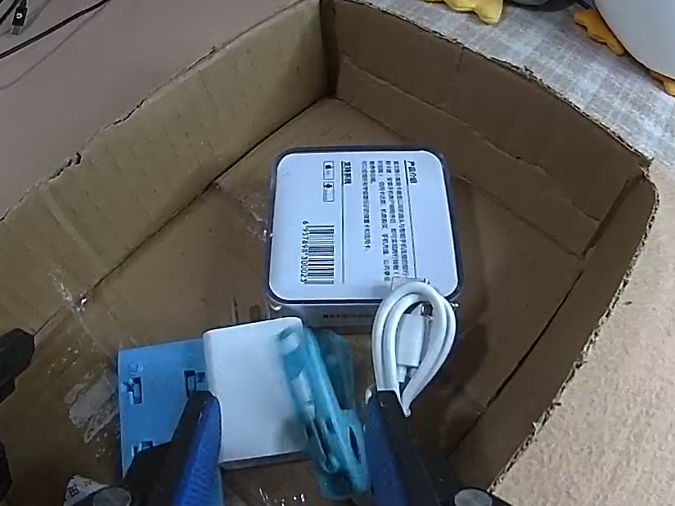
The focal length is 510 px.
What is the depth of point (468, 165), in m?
0.214
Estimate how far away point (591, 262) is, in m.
0.180
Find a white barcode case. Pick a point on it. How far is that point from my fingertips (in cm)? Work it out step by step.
Where the fingertips would meet: at (295, 414), depth ≈ 12.9 cm
White barcode case: at (359, 219), depth ≈ 18.3 cm
Forward = object depth - fingertip depth = 18.3 - 12.9 = 5.4 cm
Right of the fingertips ≈ 2.4 cm
Down from the fingertips ≈ -5.7 cm
Straight-line distance = √(forward² + right² + down²) = √(5.4² + 2.4² + (-5.7)²) = 8.2 cm
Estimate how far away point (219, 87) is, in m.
0.202
